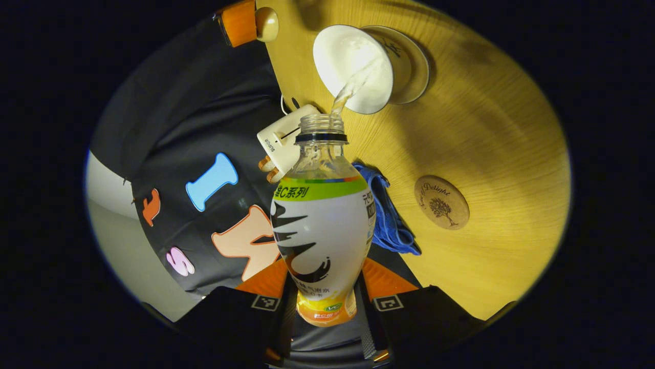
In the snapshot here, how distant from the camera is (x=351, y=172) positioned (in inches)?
3.56

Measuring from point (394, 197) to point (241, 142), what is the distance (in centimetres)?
67.8

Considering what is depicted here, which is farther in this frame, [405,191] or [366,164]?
[366,164]

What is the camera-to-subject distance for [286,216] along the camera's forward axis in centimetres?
7.9

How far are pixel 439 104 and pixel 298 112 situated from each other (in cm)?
34.3

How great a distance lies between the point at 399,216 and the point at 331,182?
0.382 m

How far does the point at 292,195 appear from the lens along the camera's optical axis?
8.1cm

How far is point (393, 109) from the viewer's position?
0.582 feet

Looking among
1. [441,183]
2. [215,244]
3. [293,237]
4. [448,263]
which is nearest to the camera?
[293,237]

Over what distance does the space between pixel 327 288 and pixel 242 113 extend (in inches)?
33.47

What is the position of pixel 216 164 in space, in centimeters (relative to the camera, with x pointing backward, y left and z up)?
(-64.3, 53.0, 12.2)

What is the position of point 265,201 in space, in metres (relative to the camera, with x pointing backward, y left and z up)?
(-0.676, 0.272, -0.070)

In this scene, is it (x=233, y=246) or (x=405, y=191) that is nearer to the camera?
(x=405, y=191)

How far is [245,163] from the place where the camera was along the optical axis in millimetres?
666

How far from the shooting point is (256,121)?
66.0 cm

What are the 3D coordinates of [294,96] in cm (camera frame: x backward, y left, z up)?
(-48.1, 11.7, 36.0)

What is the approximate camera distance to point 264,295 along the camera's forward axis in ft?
0.227

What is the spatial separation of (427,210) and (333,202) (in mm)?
266

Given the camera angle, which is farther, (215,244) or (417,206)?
(215,244)

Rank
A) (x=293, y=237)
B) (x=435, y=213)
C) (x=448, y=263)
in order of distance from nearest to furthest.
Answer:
(x=293, y=237)
(x=435, y=213)
(x=448, y=263)

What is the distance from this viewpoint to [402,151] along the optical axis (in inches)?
8.88

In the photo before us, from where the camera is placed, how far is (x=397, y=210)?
397 millimetres

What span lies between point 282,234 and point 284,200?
21 mm
